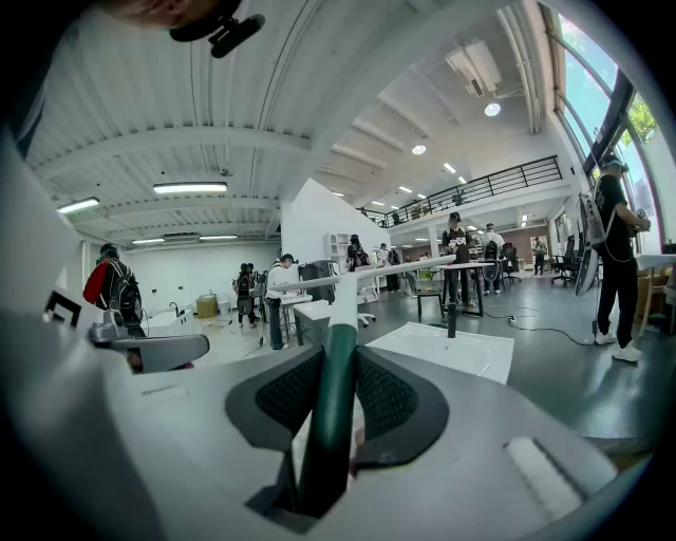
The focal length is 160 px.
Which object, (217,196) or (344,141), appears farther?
(344,141)

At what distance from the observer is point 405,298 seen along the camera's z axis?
3577 mm

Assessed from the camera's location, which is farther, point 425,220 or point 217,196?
point 425,220

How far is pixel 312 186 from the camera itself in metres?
4.093

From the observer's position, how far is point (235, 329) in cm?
312.5

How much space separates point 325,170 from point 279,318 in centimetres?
698.9

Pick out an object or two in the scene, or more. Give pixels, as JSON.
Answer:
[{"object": "green handle", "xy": [330, 407]}, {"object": "blade", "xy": [373, 272]}]

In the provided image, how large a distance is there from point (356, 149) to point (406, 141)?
2.055 metres

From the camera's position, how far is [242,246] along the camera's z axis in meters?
5.002

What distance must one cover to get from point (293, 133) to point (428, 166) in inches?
237.09

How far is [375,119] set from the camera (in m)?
4.191

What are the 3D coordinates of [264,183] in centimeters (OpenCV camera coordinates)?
(-137.8, -151.8, 254.8)

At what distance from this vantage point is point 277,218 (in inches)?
156.30

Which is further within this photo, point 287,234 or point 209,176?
point 287,234

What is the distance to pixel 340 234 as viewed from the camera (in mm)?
4420

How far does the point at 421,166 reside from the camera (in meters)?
5.436

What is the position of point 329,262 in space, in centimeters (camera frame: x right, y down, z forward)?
(-20.3, -6.8, 293.4)

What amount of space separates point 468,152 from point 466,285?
516.8 cm
